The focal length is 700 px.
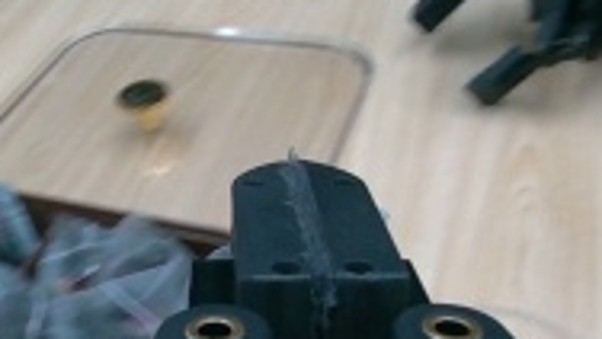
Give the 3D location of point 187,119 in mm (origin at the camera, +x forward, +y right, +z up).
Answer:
(470, -77, 33)

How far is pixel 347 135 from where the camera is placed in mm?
444

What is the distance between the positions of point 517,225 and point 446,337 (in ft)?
1.024

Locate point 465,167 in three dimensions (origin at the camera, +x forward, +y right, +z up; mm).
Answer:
(414, 95, 0)

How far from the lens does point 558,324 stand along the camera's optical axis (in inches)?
12.88

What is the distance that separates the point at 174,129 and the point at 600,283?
10.67 inches

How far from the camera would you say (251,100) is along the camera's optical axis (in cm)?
48.1

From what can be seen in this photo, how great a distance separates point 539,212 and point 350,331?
0.318 meters

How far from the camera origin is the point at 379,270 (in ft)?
0.299

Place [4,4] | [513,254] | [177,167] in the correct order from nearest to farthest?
1. [513,254]
2. [177,167]
3. [4,4]

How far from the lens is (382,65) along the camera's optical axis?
0.501m

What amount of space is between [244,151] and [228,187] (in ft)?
0.109

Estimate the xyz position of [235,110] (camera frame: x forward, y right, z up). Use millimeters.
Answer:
(474, -45, 39)

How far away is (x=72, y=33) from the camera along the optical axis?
1.884ft

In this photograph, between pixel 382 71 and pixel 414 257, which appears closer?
pixel 414 257

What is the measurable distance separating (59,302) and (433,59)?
1.057 feet

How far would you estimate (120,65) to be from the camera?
1.735 feet

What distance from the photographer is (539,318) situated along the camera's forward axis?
1.085 ft

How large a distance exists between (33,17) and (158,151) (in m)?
0.239

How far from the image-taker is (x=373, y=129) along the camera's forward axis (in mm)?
447

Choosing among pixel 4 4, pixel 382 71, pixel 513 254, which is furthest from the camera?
pixel 4 4

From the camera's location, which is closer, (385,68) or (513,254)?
(513,254)

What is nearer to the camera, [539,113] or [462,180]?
[462,180]
